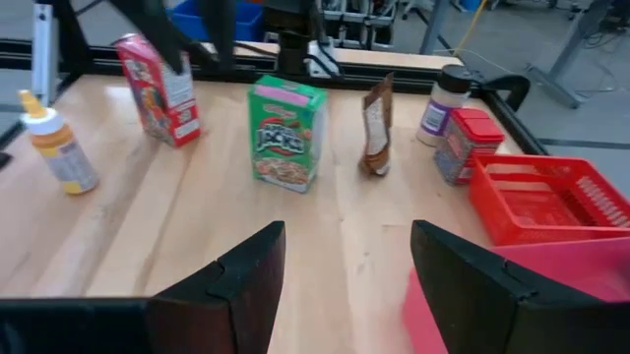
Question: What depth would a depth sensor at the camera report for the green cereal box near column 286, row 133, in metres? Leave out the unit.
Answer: 0.336

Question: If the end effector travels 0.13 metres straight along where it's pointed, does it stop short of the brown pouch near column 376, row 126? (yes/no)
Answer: Yes.

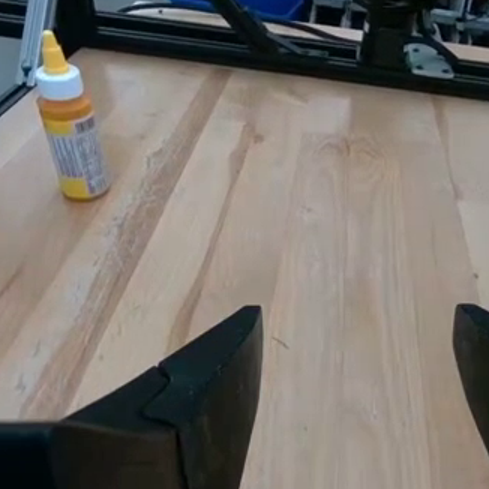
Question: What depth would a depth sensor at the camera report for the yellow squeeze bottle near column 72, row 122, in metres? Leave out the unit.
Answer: 0.325

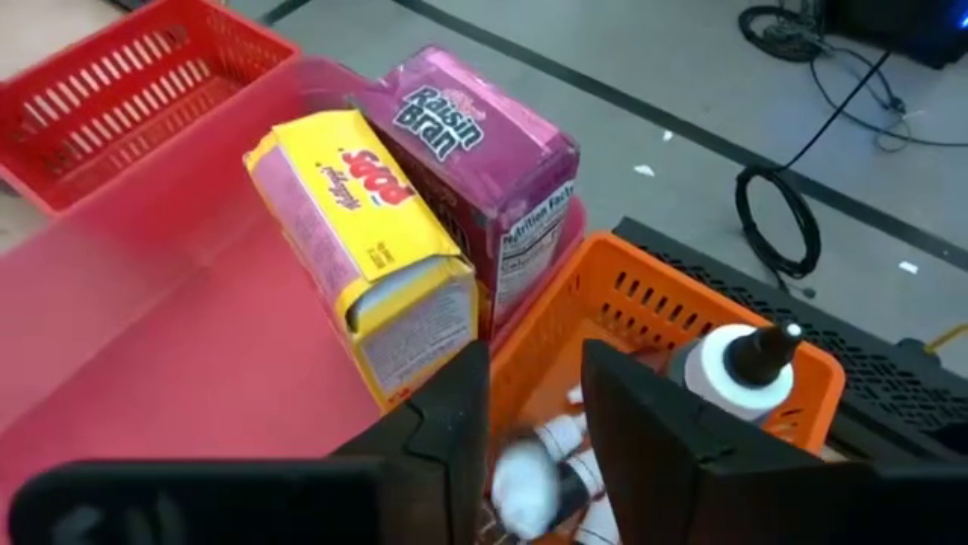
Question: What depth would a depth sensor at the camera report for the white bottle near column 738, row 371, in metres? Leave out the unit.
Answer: 0.138

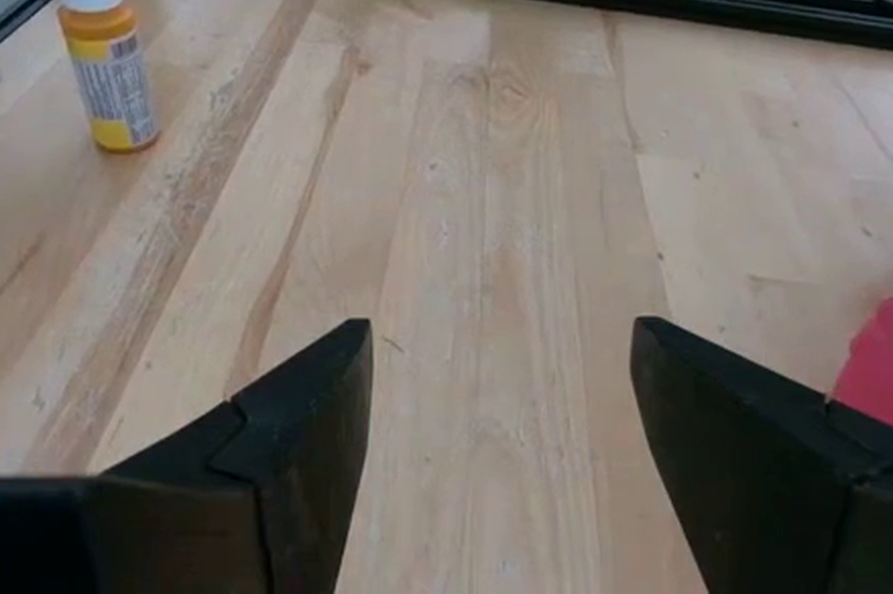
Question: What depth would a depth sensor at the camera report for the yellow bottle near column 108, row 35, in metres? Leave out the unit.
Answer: 0.318

